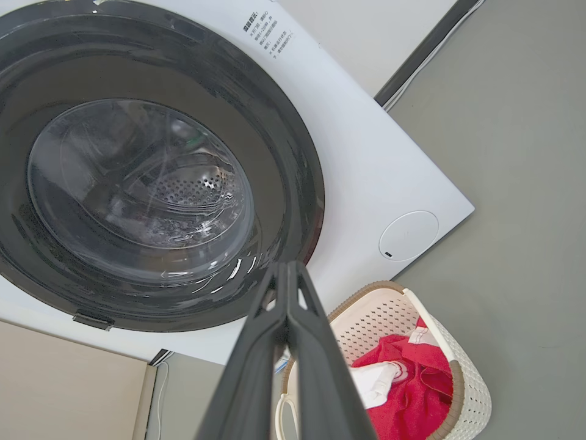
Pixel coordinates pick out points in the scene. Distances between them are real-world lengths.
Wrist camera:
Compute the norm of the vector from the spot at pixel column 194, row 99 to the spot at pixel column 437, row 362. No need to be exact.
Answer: ~44 cm
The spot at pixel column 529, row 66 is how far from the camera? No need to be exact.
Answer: Roughly 58 cm from the viewpoint.
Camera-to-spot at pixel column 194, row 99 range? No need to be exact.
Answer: Its depth is about 32 cm.
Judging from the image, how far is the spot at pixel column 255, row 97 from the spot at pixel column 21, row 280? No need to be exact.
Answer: The distance is about 43 cm.
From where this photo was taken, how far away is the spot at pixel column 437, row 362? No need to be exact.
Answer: About 40 cm.
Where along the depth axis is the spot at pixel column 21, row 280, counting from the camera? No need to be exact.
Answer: 42 cm, roughly.
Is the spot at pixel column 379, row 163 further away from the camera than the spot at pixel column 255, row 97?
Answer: Yes.
